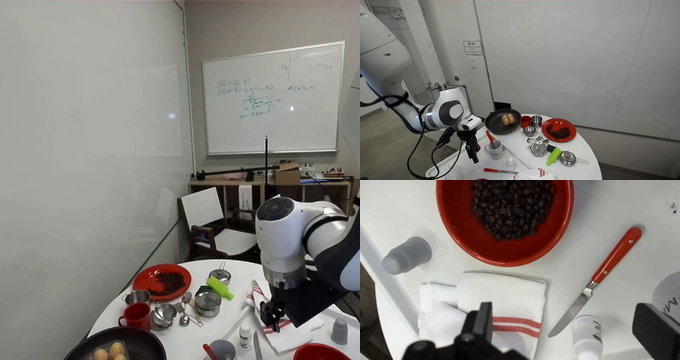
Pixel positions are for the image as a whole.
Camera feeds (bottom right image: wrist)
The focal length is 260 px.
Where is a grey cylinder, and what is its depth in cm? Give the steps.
Position in the image: (408, 255)
Opposite edges: (400, 244), (412, 268)
Size in pixels = sqrt((412 - 400)**2 + (268 - 244)**2) = 27 px
Actual size ~ 4.0 cm
Depth = focal length * actual size / size in pixels = 260 * 4.0 / 27 = 38.5 cm
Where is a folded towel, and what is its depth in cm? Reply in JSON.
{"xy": [505, 293], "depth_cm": 40.7}
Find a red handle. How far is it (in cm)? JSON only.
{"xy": [615, 256], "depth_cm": 34.2}
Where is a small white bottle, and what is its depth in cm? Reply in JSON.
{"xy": [587, 341], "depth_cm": 36.4}
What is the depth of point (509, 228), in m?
0.352
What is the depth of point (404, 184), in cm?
38.8
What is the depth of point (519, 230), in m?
0.351
